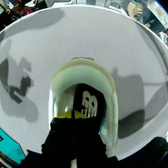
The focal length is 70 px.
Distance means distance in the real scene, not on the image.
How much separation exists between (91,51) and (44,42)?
0.428 ft

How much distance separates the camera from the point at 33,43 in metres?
0.16

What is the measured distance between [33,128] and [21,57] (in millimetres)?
217

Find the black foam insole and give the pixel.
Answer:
(88,101)

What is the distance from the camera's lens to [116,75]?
16.1cm

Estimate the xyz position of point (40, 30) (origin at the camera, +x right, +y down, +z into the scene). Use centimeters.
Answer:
(-13.3, -17.4, 15.9)

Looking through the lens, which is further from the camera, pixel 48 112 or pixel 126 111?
pixel 126 111

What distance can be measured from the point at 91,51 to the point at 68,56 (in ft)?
0.18

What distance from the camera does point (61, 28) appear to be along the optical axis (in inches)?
6.33

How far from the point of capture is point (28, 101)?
0.15 metres

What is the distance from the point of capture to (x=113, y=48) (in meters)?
0.16

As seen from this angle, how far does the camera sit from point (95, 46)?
0.529 ft

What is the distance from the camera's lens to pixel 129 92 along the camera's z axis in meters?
0.16

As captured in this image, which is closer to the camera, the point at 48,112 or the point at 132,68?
the point at 48,112

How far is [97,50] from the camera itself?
161 mm

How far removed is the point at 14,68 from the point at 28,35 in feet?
0.40

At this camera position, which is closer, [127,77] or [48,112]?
[48,112]

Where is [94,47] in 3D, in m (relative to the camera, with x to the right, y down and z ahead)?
(0.026, -0.087, 0.161)
